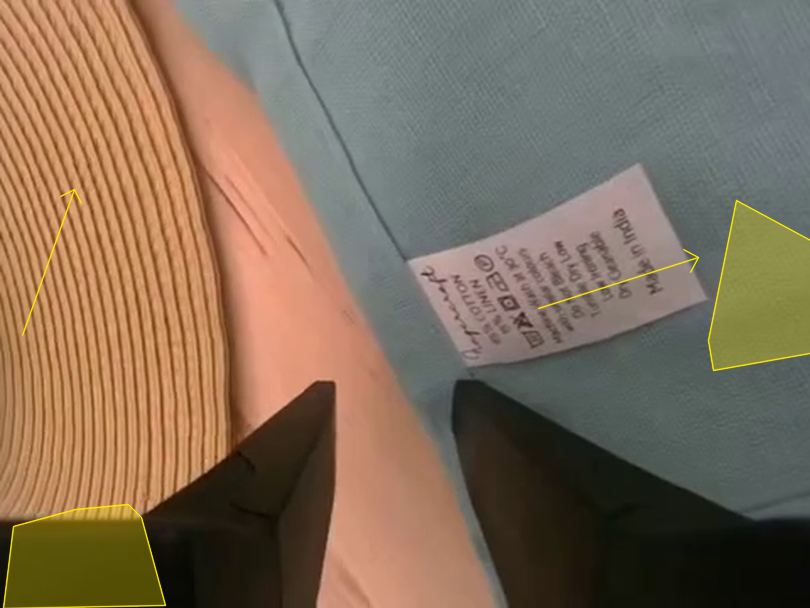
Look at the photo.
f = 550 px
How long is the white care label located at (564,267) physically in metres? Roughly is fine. 0.04 m
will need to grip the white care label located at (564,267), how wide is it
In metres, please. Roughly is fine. 0.02 m
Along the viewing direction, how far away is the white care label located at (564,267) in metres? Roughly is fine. 0.09 m
